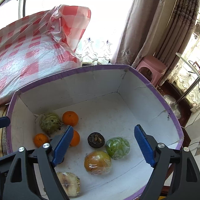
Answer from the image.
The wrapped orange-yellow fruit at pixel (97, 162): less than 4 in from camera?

no

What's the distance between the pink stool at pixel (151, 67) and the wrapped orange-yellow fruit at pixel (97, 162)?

~38 in

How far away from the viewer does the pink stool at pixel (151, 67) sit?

It's 33 in away.

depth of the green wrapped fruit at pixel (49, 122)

It's 8 in away.

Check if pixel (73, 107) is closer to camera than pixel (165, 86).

yes

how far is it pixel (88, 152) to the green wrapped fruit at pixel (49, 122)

5 in

